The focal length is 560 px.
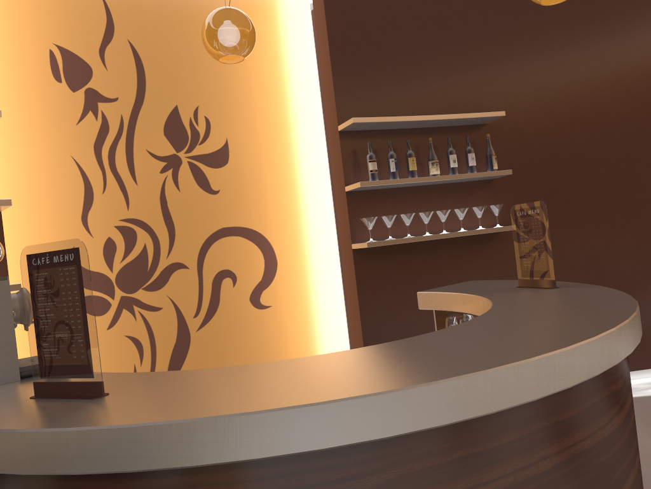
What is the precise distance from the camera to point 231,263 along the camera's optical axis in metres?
4.44

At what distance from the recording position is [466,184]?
4.45 m

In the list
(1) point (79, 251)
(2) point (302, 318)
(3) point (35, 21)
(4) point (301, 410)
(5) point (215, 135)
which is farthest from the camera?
(2) point (302, 318)

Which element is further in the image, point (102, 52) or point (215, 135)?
point (215, 135)

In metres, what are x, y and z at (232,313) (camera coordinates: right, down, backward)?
(-0.73, 0.54, -4.42)

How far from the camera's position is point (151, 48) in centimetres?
423

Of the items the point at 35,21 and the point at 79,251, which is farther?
the point at 35,21

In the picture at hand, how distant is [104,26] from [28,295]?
314 cm

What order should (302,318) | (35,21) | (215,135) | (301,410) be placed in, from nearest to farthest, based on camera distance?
(301,410)
(35,21)
(215,135)
(302,318)

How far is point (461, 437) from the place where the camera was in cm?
130

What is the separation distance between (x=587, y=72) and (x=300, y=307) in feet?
10.1

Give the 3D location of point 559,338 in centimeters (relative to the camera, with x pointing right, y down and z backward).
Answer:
(63, 25, -152)

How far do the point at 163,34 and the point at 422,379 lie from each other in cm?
385

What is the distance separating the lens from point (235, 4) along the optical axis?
15.1 feet

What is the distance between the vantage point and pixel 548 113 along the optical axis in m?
4.61

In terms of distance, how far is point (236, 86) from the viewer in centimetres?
455

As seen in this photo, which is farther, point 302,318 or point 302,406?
point 302,318

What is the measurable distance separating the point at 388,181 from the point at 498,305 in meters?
1.84

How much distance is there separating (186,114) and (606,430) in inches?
143

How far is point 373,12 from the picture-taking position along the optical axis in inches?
168

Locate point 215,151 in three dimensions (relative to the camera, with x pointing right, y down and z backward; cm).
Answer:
(-87, -73, -443)

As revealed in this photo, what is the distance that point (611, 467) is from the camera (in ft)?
5.25

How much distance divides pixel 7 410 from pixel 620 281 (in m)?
4.57
